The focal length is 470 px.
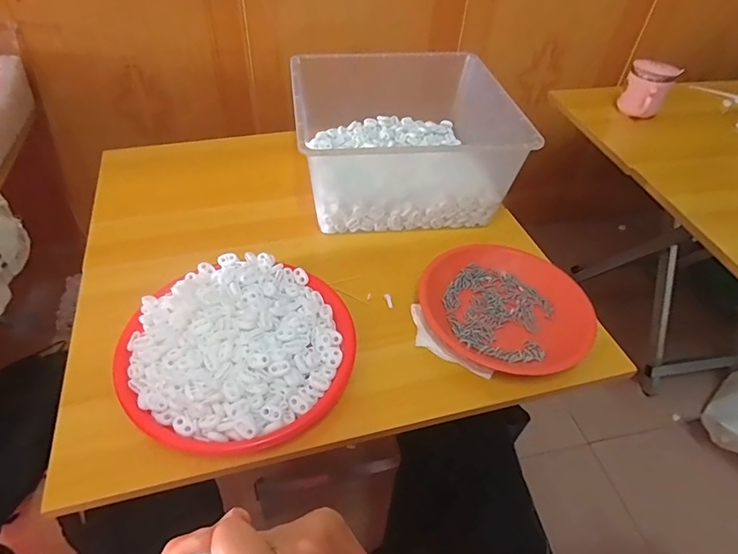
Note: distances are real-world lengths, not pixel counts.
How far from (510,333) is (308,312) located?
23.0 centimetres

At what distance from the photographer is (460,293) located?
58.0 centimetres

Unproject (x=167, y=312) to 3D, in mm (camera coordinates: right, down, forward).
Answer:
(-214, 38, 480)

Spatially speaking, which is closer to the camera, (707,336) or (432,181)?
(432,181)

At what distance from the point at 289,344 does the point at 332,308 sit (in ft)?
0.237

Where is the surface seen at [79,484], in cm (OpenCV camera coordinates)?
(-26.0, 18.6, 40.1)

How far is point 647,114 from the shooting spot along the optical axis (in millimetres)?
904

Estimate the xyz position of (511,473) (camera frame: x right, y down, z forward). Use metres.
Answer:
(0.158, 0.221, 0.529)

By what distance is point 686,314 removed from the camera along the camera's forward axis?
4.023 ft

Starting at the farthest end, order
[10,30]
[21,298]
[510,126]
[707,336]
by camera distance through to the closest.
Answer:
[707,336], [21,298], [10,30], [510,126]

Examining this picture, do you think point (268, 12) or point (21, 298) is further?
point (21, 298)

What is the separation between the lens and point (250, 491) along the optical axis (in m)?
0.788

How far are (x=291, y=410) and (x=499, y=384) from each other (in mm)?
219

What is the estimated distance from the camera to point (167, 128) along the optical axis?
3.102 ft

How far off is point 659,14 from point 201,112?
1.143m

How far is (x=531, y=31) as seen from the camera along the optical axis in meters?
0.999

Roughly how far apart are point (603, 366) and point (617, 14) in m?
0.877

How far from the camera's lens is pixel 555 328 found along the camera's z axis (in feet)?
1.793

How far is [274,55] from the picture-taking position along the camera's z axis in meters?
0.920

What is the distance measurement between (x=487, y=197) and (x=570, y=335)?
8.48 inches

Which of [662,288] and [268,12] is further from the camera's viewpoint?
[662,288]

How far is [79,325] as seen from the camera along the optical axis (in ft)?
1.655

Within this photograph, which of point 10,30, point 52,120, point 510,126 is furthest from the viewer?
point 52,120
